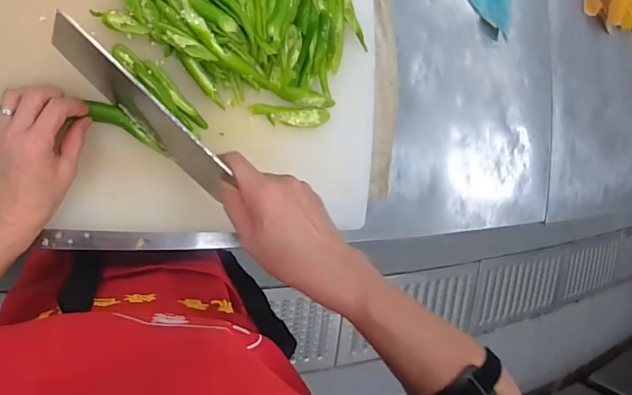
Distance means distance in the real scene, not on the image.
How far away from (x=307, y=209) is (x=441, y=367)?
15.5 cm

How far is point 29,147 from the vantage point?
1.031 feet

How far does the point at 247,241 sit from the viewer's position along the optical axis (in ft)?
1.168

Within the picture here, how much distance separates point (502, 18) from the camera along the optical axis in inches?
23.96

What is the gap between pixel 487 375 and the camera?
0.340 m

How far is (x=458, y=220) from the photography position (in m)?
0.636

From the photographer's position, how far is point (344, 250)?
0.352 m

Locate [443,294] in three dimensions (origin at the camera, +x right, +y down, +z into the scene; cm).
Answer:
(49.0, 36.1, 178.6)

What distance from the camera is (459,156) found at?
2.032 feet

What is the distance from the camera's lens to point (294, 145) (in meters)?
0.481

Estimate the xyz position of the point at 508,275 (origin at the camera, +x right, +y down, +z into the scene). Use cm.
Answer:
(82.0, 33.4, 193.7)

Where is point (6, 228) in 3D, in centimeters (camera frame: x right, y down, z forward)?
(-23.1, 2.9, 32.0)

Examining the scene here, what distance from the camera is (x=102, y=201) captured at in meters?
0.412

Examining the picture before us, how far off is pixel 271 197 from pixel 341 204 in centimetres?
17.8
